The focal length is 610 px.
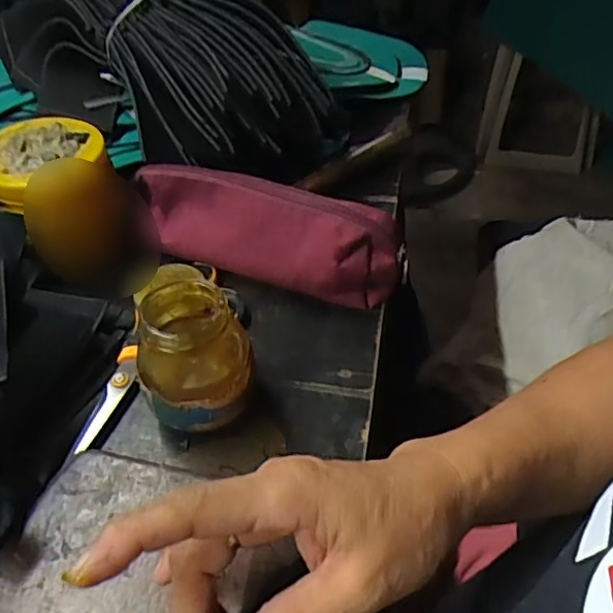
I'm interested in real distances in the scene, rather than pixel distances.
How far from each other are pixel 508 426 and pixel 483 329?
42.3 cm

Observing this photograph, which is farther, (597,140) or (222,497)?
(597,140)

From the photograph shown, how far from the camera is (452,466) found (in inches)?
10.77

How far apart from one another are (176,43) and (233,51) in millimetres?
61

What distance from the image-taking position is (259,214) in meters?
0.45

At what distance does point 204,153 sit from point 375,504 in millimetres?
361

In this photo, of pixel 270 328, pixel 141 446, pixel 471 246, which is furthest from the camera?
pixel 471 246

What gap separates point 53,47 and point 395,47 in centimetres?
38.8

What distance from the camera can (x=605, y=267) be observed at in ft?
2.31

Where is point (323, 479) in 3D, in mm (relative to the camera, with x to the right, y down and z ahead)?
(7, 68, 239)

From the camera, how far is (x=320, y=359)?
0.43 meters

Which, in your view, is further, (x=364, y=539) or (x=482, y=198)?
(x=482, y=198)

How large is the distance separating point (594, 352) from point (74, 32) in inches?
21.91

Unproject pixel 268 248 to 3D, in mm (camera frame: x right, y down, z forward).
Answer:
(-28, -44, 453)

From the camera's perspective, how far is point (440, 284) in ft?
4.80

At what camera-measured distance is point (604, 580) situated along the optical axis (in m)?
0.20

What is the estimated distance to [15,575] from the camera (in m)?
0.31

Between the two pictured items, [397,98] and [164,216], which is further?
[397,98]

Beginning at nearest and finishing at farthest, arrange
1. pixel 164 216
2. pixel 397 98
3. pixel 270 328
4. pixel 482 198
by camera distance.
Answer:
pixel 270 328
pixel 164 216
pixel 397 98
pixel 482 198

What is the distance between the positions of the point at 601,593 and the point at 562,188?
166.6 cm

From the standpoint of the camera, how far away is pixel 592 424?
1.006ft

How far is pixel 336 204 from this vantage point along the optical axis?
437 mm

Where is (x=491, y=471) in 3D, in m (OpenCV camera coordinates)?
(0.085, 0.076, 0.278)
